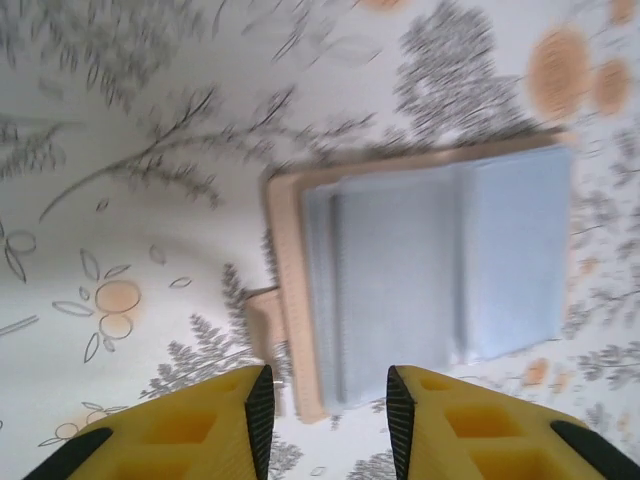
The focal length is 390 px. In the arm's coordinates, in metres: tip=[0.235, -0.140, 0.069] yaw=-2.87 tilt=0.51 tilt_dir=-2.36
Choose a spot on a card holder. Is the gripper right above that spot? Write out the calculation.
Card holder: at (431, 271)
Where the gripper would land: (260, 304)
Offset right in the picture ≈ 0.079 m
Offset up in the picture ≈ 0.002 m
Picture right, in the arm's axes = (cos(yaw), sin(yaw)) = (cos(-2.87), sin(-2.87)) = (-0.963, -0.268)
Picture up, in the arm's axes = (-sin(yaw), cos(yaw)) = (0.268, -0.963)
Move = offset right × picture right + offset up × picture up = 0.079 × (-0.963, -0.268) + 0.002 × (0.268, -0.963) = (-0.076, -0.023) m
Target = tip + move = (0.235, -0.140) + (-0.076, -0.023) = (0.159, -0.163) m
Distance to move = √((-0.076)² + (-0.023)²) = 0.079 m
Lined up (within 0.02 m)? 0.079 ≥ 0.02, so no
